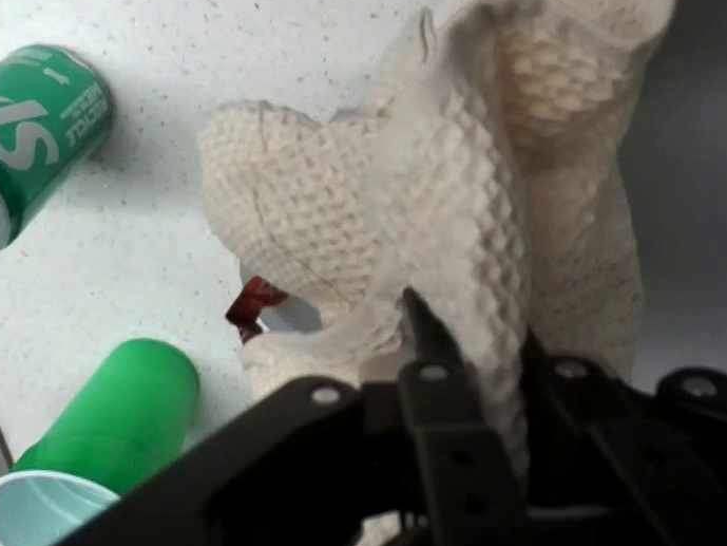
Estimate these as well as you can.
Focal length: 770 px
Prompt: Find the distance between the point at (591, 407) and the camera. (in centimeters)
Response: 11.7

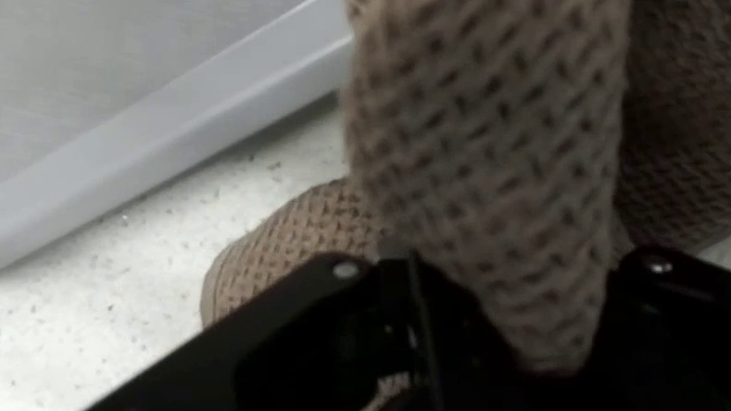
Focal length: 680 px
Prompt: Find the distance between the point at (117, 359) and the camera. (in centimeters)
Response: 23.7

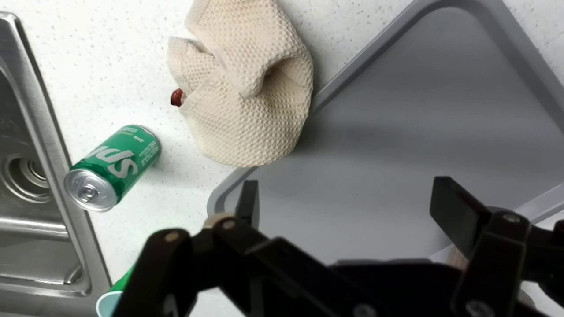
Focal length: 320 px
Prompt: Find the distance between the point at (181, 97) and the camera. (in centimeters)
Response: 37.0

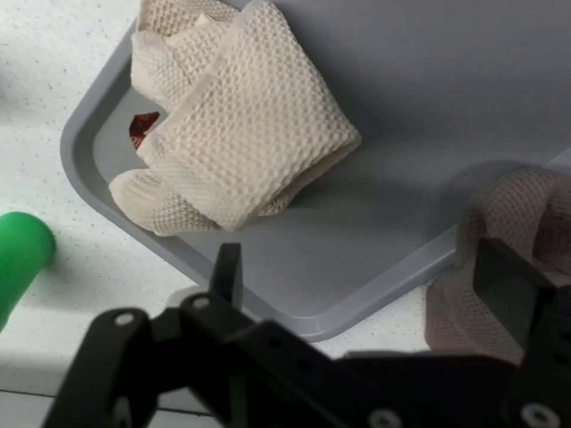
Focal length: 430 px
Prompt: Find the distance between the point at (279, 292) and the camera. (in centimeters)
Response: 42.0

